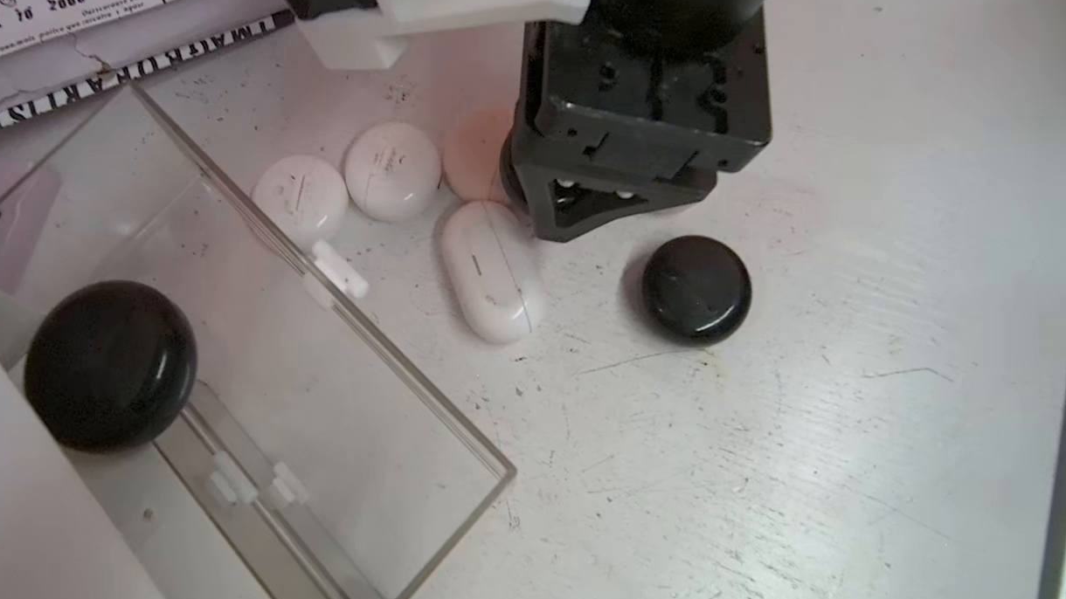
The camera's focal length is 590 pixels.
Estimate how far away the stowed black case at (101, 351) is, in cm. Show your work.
Real size ~ 4.8 cm
Edge pixels: (63, 299), (161, 434)
Size in the image = sqrt((161 - 63)**2 + (434 - 299)**2) = 167 px
Depth = focal length * real size / size in the image = 590 * 4.8 / 167 = 17.0 cm
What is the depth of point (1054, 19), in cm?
29.5
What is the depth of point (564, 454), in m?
0.265
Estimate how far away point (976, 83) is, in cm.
29.1
